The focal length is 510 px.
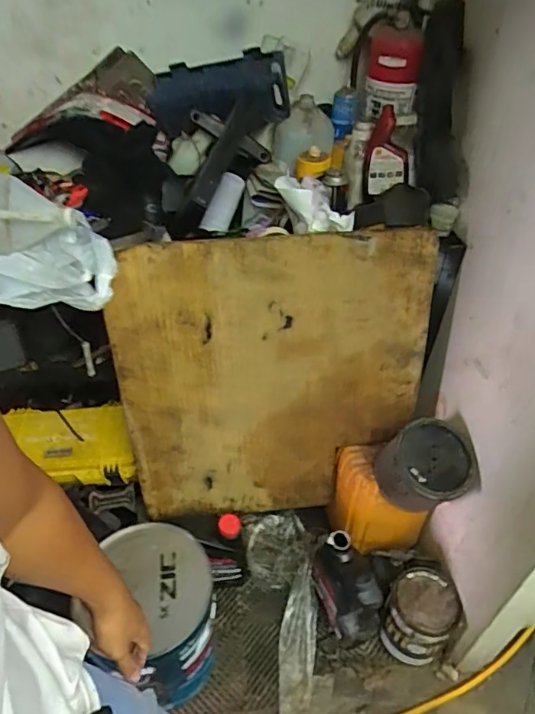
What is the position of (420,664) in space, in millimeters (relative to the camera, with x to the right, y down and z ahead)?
(389, 781, 1307)

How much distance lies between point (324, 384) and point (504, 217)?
0.52m

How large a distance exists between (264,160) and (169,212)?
0.783ft

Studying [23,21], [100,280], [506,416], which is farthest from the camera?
[23,21]

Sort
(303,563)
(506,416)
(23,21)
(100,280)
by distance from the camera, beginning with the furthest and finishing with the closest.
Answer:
(303,563) > (23,21) > (506,416) > (100,280)

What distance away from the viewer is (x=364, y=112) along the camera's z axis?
1.24 m

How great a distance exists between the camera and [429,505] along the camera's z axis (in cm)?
114.2

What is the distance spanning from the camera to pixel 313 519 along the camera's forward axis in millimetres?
1501

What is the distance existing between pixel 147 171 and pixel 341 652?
1263 mm

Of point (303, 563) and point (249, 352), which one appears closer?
point (249, 352)

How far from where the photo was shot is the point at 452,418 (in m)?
1.17

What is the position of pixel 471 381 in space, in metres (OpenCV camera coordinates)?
(0.436, 0.053, 1.097)

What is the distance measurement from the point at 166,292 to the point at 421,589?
93.3cm

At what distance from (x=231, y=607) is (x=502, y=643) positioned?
688mm

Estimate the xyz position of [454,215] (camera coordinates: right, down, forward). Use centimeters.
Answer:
(40.7, -30.7, 112.3)

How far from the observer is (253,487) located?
1345 mm

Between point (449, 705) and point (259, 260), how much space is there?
1165 mm

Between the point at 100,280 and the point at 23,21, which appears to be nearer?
the point at 100,280

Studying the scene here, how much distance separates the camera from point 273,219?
121.1 cm

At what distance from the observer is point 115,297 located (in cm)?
105.1

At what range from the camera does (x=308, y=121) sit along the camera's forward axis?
1.19 metres

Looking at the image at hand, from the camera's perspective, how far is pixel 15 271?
3.136 feet

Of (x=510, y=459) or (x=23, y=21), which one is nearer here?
(x=510, y=459)
